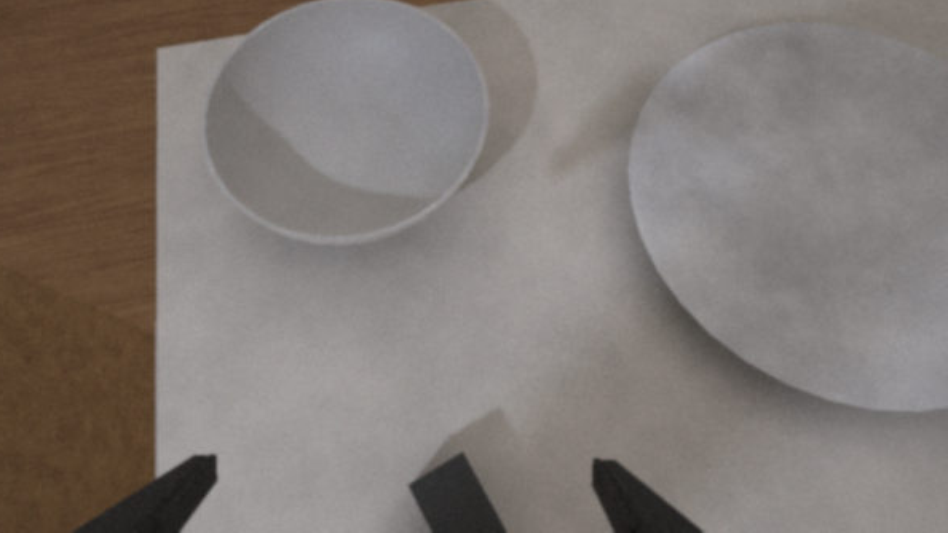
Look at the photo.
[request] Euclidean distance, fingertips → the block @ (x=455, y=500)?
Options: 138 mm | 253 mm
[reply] 138 mm
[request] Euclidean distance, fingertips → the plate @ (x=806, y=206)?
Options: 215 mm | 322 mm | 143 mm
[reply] 322 mm
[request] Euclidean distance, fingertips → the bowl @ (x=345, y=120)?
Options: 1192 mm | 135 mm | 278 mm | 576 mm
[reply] 278 mm
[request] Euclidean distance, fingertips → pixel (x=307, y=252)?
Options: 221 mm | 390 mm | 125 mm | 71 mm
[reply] 221 mm
